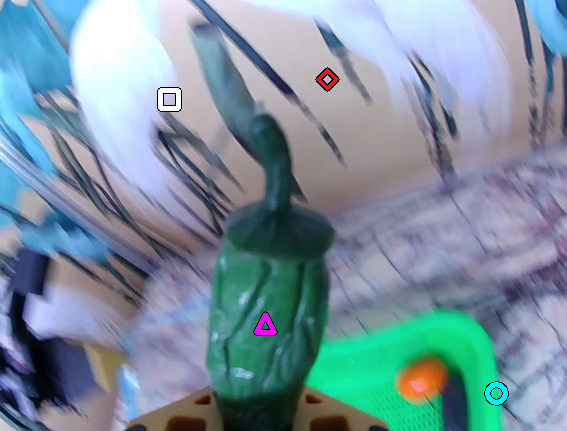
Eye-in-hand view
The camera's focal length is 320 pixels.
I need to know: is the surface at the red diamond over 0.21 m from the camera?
yes
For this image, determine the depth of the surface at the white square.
Somewhere near 0.45 m.
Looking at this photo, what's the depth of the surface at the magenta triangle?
Estimated at 0.06 m.
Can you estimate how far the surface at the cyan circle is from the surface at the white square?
Looks like 0.57 m.
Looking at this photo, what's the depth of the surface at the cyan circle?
I'd say 0.19 m.
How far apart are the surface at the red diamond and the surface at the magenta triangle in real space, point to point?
The distance is about 0.41 m.
